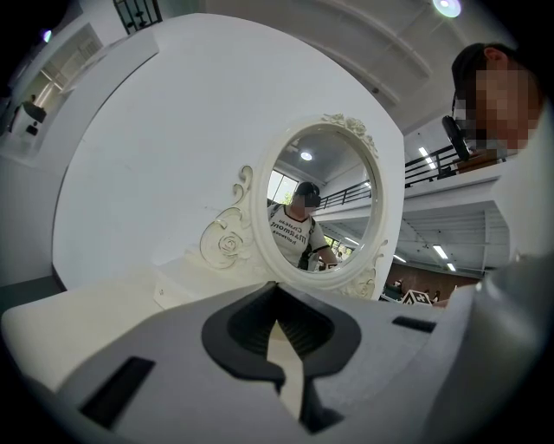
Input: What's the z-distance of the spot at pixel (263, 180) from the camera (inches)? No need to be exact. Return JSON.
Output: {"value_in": 14}
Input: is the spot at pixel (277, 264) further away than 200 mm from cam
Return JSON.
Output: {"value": true}
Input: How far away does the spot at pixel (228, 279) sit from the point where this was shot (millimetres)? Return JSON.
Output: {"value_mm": 328}
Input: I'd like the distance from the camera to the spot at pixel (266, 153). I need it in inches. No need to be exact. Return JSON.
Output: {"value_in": 14}
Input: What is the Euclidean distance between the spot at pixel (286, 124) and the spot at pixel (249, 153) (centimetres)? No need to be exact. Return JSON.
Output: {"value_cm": 17}
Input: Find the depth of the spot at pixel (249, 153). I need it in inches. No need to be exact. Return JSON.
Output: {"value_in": 14}
